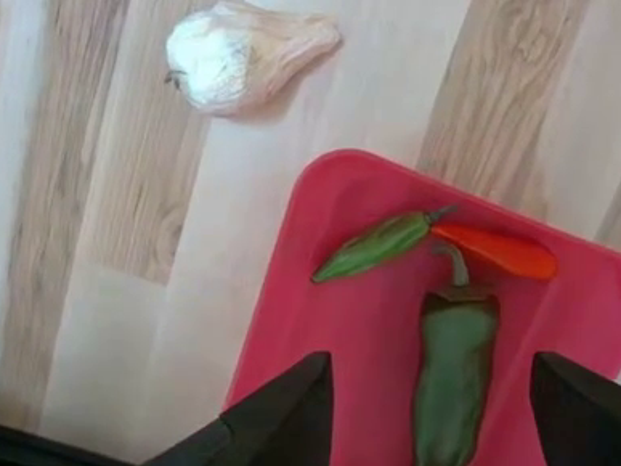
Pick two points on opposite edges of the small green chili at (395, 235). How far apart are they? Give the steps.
Physical span ≈ 6.7 cm
Opposite edges: (313, 277), (453, 207)
Apparent span = √((453 - 313)² + (277 - 207)²) = 157 px
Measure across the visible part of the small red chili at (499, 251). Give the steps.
Physical span ≈ 5.7 cm
Opposite edges: (432, 234), (558, 267)
Apparent span = √((558 - 432)² + (267 - 234)²) = 130 px
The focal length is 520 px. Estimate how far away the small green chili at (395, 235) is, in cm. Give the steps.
Depth = focal length · physical span / apparent span = 520 · 6.7 / 157 = 22.2 cm
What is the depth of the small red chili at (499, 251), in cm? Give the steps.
Depth = focal length · physical span / apparent span = 520 · 5.7 / 130 = 22.8 cm
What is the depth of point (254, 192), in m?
0.230
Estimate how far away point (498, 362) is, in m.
0.245
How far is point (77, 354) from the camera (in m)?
0.250
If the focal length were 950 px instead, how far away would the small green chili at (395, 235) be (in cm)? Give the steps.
Depth = focal length · physical span / apparent span = 950 · 6.7 / 157 = 40.5 cm
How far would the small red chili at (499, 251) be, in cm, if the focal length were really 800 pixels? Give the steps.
Depth = focal length · physical span / apparent span = 800 · 5.7 / 130 = 35.1 cm
